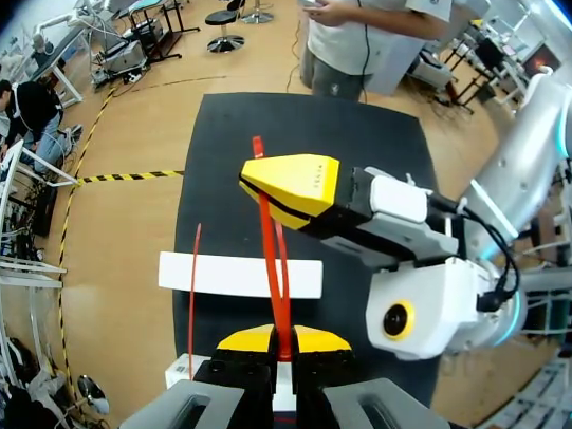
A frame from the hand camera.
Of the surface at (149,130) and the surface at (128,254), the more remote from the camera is the surface at (149,130).
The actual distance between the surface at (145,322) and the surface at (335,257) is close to 125.4 centimeters.
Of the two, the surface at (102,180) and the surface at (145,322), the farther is the surface at (102,180).
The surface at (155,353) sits 100.1 centimeters from the camera.
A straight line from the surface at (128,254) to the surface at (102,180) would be 66.3 centimeters long.
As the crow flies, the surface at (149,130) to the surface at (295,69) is 128.1 centimeters.
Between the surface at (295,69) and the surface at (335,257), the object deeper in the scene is the surface at (295,69).
